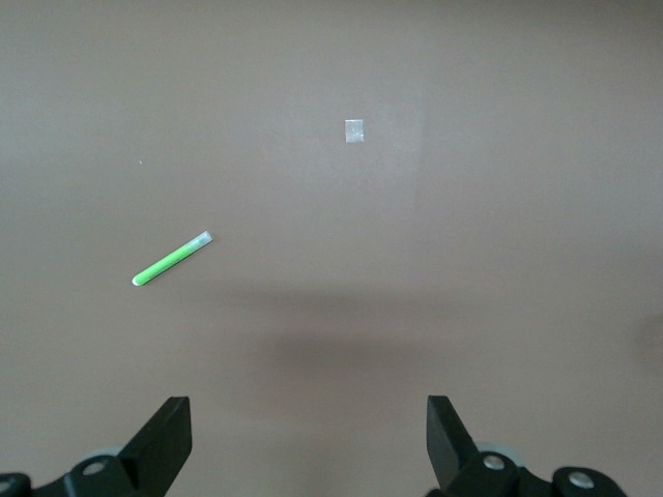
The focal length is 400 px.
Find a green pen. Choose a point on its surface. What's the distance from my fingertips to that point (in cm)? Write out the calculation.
Where the fingertips would meet: pixel (309, 404), depth ≈ 16.4 cm
Green pen: pixel (203, 238), depth ≈ 57.1 cm
Ahead = object depth - fingertip depth = 57.1 - 16.4 = 40.7 cm
Right of the fingertips ≈ -17.7 cm
Down from the fingertips ≈ -8.3 cm
Distance = √(ahead² + right² + down²) = √(40.7² + (-17.7)² + (-8.3)²) = 45.2 cm
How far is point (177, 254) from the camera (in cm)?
57.3
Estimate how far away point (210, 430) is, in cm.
60.9
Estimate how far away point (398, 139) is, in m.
0.543
